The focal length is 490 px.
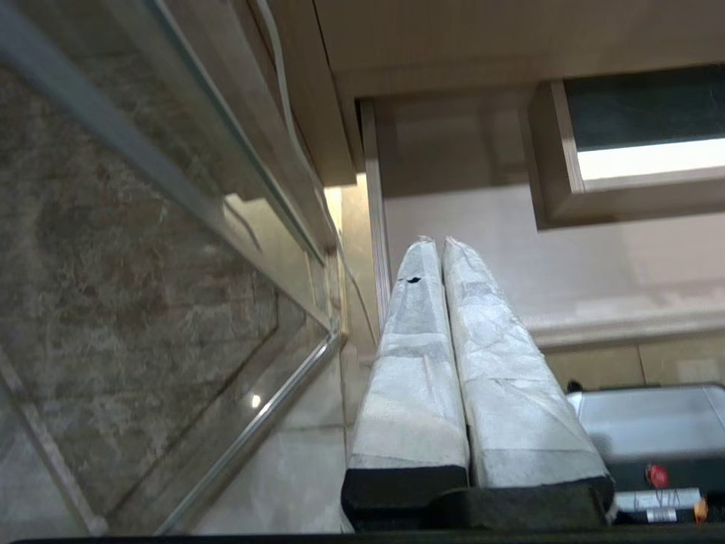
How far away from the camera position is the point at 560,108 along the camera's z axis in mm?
580

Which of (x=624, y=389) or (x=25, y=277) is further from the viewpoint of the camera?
(x=25, y=277)

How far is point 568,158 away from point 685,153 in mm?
262

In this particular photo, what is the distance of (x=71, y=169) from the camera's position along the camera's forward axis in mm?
861

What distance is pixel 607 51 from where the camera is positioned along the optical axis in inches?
19.20

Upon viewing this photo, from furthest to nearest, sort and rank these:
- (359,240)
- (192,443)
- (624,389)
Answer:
1. (359,240)
2. (192,443)
3. (624,389)

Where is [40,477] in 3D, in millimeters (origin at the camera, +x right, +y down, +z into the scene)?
(-472, 302, 734)

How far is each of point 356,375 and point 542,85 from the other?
20.22 inches

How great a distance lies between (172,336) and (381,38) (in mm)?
571

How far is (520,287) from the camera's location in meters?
0.66

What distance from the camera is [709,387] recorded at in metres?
0.60

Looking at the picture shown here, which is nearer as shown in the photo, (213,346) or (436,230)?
(436,230)

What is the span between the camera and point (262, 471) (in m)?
0.76

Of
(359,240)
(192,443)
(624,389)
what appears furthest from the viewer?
(359,240)

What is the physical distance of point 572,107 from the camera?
70.8cm

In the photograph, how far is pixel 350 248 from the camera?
0.87 m

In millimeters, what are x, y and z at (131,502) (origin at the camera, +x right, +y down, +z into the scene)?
(-342, 340, 730)

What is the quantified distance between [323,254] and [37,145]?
528mm

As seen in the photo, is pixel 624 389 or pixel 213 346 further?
pixel 213 346

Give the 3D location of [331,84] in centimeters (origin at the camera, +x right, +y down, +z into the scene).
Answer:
(-3.3, -18.9, 49.4)

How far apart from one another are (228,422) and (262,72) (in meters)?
0.54

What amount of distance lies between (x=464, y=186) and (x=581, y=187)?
0.17 meters

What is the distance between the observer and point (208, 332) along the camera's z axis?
0.80 meters
